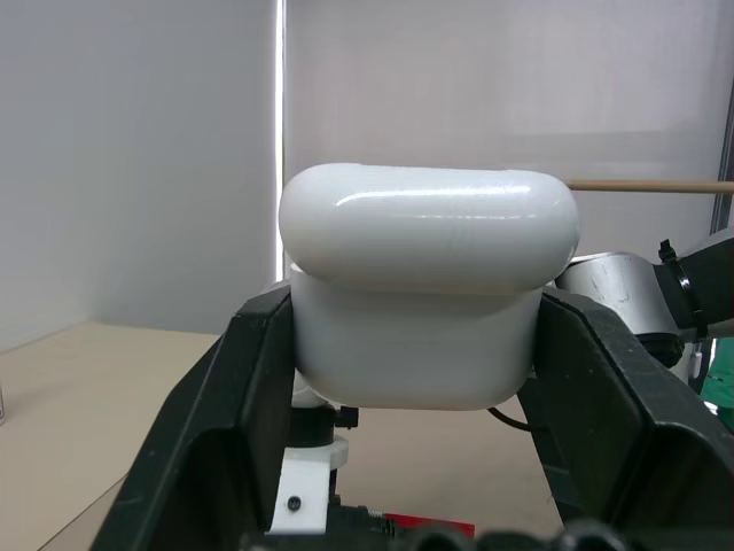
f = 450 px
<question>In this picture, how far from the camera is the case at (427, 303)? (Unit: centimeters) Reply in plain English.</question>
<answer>Close to 8.4 centimetres.</answer>
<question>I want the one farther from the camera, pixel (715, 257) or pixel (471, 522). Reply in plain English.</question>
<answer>Pixel (471, 522) is the farther one.</answer>
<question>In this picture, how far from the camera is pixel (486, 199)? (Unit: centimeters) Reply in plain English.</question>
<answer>Maybe 7.3 centimetres.</answer>
